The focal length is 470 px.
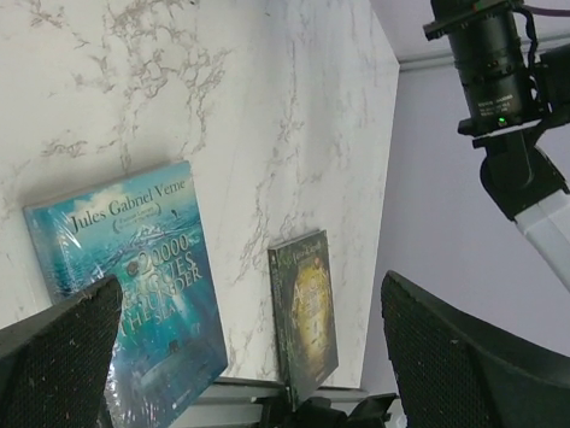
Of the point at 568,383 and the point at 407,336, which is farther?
the point at 407,336

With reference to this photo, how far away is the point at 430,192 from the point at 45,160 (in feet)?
2.68

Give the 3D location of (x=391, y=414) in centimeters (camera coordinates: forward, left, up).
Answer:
(56.5, -12.6, -23.9)

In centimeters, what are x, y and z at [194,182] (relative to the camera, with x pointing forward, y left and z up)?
(47.3, 9.2, 3.2)

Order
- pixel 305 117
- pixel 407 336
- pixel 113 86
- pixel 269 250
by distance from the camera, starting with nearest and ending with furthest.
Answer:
pixel 407 336 → pixel 113 86 → pixel 269 250 → pixel 305 117

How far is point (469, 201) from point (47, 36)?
2.723 feet

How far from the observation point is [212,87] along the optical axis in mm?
495

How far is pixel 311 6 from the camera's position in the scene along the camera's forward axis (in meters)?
0.69

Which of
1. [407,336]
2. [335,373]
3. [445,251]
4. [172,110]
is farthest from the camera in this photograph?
[445,251]

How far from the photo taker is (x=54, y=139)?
1.098 feet

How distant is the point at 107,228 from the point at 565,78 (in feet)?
1.32

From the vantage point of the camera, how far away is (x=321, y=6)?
72.3 cm

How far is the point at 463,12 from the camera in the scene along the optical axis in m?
0.40

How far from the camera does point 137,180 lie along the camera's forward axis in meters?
0.37

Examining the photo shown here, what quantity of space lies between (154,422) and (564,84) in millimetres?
453

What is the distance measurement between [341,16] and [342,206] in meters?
0.32

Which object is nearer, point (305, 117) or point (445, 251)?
point (305, 117)

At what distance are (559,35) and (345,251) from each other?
61.3cm

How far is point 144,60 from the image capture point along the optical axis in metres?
0.41

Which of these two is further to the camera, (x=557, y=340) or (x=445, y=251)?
(x=445, y=251)

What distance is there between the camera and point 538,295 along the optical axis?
0.85 meters

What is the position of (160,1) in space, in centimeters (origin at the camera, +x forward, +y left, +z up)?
(42.8, 11.4, 19.5)

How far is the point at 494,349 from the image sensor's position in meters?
0.09
